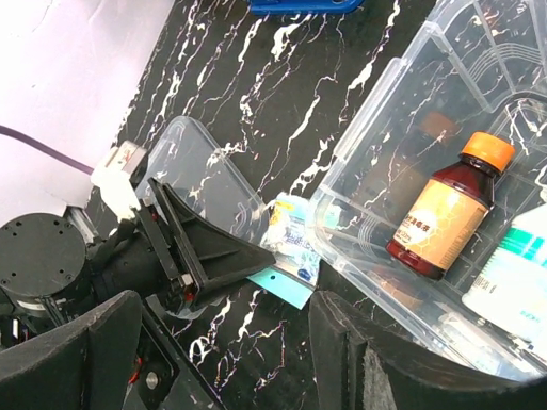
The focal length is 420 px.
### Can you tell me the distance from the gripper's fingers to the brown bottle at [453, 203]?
190 mm away.

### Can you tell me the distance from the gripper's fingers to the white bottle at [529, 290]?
187 mm away.

